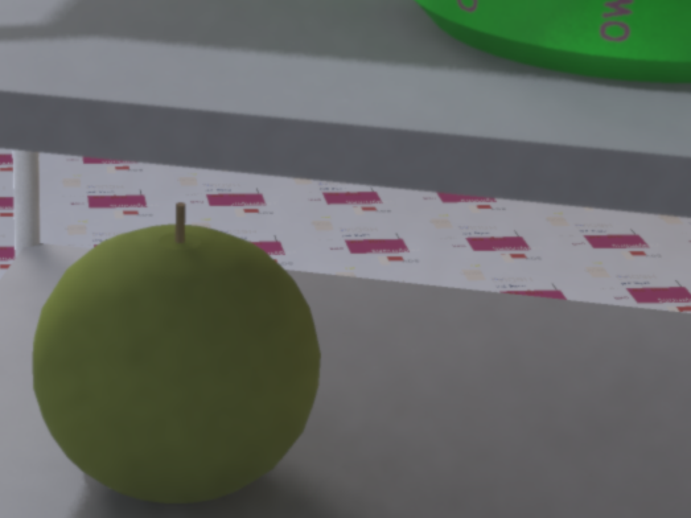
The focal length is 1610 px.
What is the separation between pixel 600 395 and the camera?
0.49 meters

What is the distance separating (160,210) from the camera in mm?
2934

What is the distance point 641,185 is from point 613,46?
0.04 m

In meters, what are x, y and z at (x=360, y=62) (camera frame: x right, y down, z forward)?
(0.003, -0.036, 0.297)

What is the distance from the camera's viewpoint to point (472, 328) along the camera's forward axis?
1.737 feet

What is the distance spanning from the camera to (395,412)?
47.5 centimetres

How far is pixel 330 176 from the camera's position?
0.27m

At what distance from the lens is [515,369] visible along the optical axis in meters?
0.51

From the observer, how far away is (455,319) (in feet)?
1.75

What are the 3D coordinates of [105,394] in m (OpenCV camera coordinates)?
(-0.058, 0.033, 0.387)

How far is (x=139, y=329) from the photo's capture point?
386mm

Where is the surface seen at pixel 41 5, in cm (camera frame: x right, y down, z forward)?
(-6.1, -5.0, 31.8)

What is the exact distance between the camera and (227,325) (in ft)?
1.28
